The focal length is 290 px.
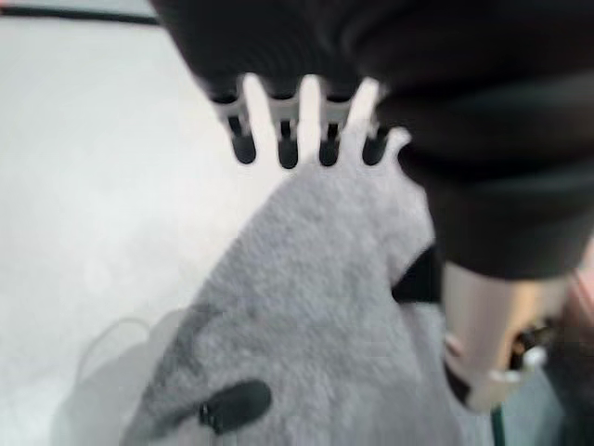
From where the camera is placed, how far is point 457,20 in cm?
4.1

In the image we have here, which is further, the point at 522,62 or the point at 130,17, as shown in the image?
the point at 130,17

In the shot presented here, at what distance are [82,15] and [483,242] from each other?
4.048 ft

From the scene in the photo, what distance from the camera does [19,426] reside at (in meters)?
0.451

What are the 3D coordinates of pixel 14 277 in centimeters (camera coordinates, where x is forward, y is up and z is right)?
(53.3, -6.9, -52.7)

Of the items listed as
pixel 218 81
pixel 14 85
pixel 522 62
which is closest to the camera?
pixel 522 62

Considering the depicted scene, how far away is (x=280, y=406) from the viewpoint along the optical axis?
553 millimetres

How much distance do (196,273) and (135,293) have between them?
0.115 meters

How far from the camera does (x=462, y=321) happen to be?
65 mm

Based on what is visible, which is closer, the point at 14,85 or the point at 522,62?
the point at 522,62

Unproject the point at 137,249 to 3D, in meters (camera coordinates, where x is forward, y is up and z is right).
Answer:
(0.609, -0.020, -0.343)

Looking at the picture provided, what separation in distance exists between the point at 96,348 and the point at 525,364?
2.092ft

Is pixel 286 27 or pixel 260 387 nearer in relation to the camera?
pixel 286 27

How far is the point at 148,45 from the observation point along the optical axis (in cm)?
87.4

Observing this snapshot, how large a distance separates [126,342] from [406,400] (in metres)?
0.569

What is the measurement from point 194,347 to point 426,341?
1.705ft

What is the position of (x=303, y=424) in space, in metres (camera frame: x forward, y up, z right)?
(0.549, -0.345, 0.000)

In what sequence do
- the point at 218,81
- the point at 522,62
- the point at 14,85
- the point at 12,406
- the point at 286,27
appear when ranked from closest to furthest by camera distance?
the point at 522,62 < the point at 286,27 < the point at 218,81 < the point at 12,406 < the point at 14,85

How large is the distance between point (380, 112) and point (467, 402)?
0.077 metres

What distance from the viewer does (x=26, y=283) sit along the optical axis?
0.533 m

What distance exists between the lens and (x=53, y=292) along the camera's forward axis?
21.21 inches

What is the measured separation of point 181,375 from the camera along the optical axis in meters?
0.532

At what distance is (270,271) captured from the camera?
2.162 ft
